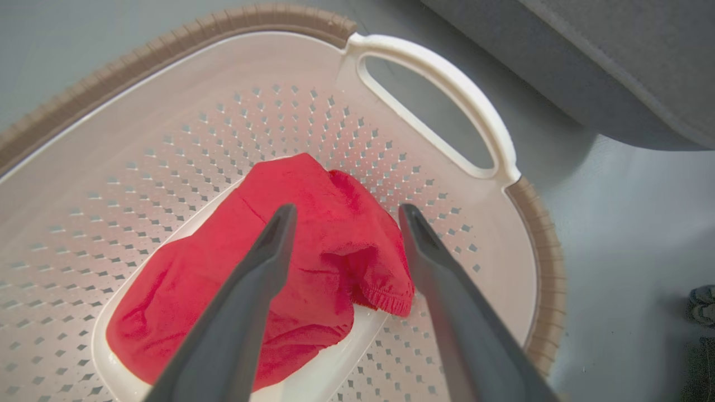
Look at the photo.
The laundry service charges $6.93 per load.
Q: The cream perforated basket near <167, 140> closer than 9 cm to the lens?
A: no
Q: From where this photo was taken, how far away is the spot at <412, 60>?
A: 13.0 cm
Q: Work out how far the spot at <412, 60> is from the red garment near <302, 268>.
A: 13.2 cm
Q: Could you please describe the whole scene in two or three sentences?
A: A pale, perforated basket with a tan rim and a looped handle stands on a grey floor, with a crumpled piece of red fabric inside it. Two grey gripper fingers reach in from the bottom of the view. Part of a large grey object is visible at the top right.
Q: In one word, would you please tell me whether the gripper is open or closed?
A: Open
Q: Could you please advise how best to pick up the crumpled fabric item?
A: Pinch a raised fold and lift gently.
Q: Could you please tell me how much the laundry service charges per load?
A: The laundry service charges $6.93 per load.
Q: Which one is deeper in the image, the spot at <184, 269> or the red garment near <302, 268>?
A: the spot at <184, 269>
